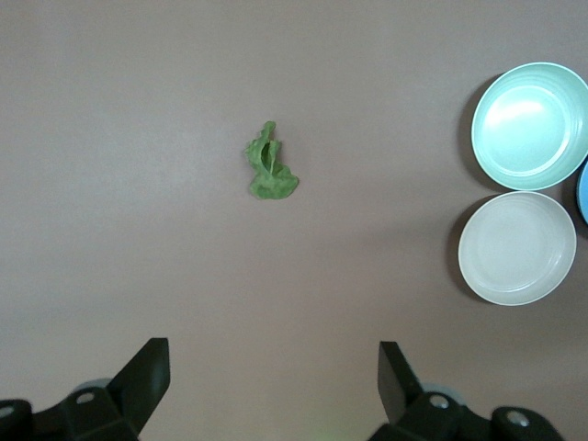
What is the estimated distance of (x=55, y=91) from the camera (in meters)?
0.575

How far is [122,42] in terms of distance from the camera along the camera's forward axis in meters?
0.564

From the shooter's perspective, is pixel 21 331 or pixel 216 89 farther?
pixel 21 331

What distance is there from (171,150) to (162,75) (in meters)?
0.119

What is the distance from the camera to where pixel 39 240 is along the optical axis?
61.5 cm

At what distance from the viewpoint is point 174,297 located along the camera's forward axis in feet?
2.077

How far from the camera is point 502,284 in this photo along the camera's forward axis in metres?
0.618

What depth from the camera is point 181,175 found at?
1.962 ft

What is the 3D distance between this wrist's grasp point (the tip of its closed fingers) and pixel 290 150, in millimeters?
466

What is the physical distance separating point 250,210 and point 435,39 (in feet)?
1.341

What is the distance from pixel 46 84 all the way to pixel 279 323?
0.558 metres

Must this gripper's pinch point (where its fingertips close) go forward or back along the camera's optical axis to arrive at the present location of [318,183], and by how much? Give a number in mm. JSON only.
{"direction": "forward", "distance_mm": 437}

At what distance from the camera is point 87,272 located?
625 mm

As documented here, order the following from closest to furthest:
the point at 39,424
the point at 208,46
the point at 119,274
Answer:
1. the point at 39,424
2. the point at 208,46
3. the point at 119,274

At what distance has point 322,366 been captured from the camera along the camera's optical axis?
65.4 cm

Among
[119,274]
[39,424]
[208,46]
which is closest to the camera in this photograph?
[39,424]

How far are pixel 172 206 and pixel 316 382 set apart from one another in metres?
0.413

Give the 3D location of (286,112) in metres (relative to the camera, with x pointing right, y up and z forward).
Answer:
(-0.018, 0.183, 0.582)

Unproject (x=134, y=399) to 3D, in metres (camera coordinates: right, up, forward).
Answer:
(-0.055, -0.060, 0.121)

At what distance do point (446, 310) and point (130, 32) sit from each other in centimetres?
70.9

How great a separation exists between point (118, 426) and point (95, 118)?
61.6 centimetres

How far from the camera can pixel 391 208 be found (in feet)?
1.993

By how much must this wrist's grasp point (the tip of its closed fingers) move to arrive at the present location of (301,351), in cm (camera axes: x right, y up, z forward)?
(1.9, -17.0, 48.6)

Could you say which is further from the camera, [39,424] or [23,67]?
[23,67]

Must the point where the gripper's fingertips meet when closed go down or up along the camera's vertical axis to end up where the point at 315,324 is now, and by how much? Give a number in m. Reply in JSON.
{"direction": "down", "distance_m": 0.118}

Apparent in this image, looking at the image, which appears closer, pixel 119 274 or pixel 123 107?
pixel 123 107

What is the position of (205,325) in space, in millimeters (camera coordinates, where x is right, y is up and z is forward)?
(-165, -183, 642)
